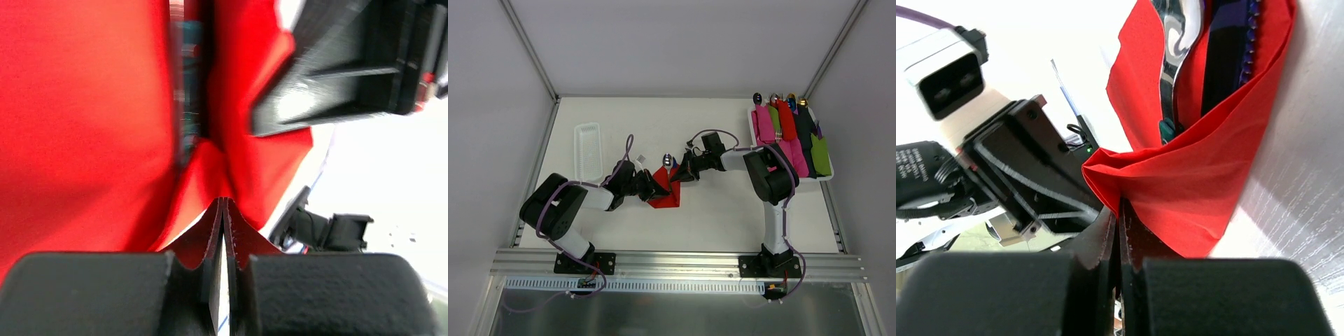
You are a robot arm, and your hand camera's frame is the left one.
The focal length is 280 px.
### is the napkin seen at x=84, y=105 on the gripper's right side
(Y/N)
N.

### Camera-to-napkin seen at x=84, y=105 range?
10.2 cm.

